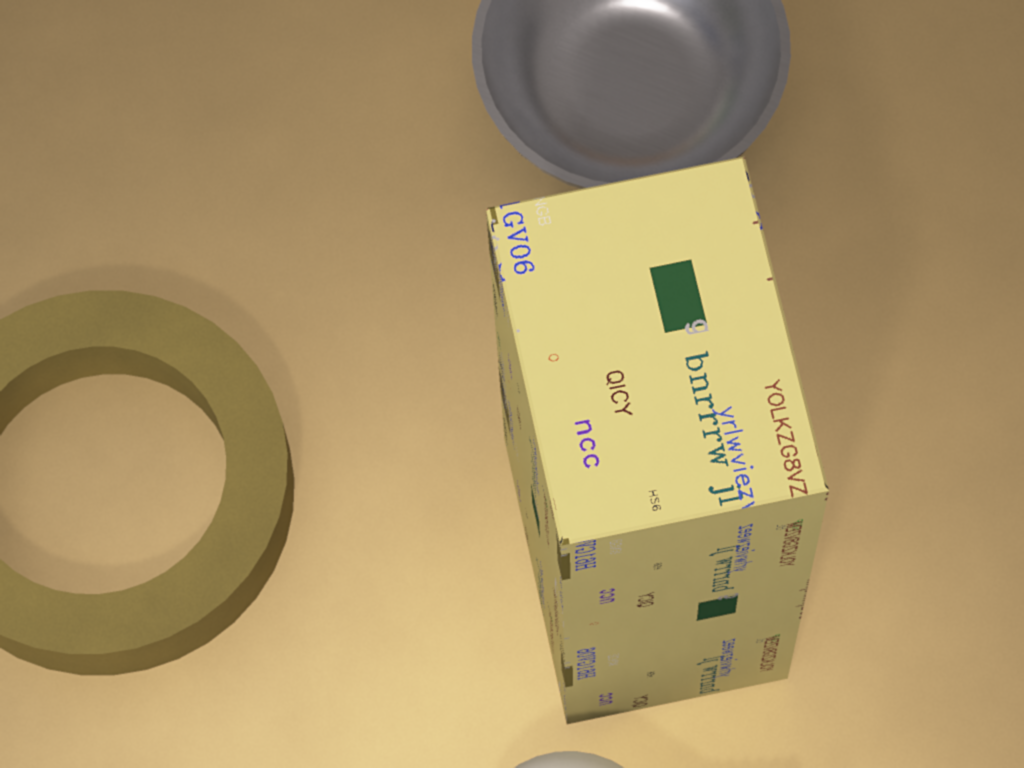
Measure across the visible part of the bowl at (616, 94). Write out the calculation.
Actual span ~ 9.0 cm
Edge pixels: (480, 94), (781, 94)
Span in the image = 781 - 480 = 301 px
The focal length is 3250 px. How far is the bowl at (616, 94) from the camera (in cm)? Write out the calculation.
Distance = focal length * actual span / span in the image = 3250 * 9.0 / 301 = 97.2 cm
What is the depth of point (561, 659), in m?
0.891
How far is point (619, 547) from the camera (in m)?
0.787
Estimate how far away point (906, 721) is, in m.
0.940
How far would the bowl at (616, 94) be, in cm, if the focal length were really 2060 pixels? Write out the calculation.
Distance = focal length * actual span / span in the image = 2060 * 9.0 / 301 = 61.6 cm
